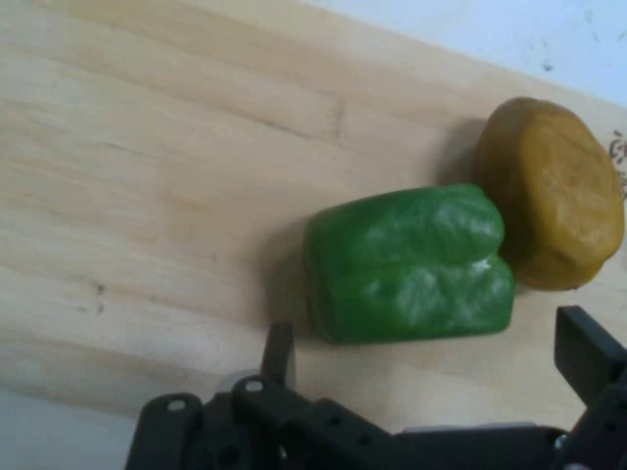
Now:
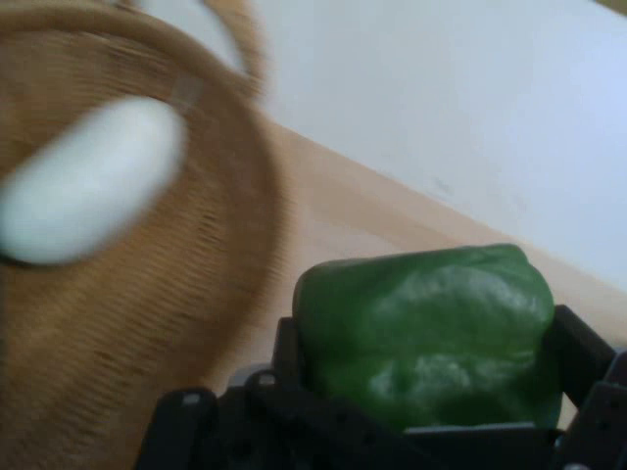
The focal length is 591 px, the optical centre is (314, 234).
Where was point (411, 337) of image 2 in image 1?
moved
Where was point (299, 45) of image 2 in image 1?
out of view
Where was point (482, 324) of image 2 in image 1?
moved
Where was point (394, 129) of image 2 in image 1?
out of view
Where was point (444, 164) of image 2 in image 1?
out of view
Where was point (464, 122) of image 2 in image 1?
out of view
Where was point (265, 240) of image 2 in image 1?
out of view
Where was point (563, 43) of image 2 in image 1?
out of view
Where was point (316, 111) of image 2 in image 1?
out of view
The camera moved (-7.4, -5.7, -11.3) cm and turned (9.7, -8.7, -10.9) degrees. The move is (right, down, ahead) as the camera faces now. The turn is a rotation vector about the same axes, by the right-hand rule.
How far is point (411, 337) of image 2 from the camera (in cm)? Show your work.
Match in image 1: it moved, so can't triangulate
Depth by eye ≈ 14.5 cm
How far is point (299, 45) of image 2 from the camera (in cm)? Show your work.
Match in image 1: out of view, so can't triangulate
Depth by eye ≈ 44.2 cm
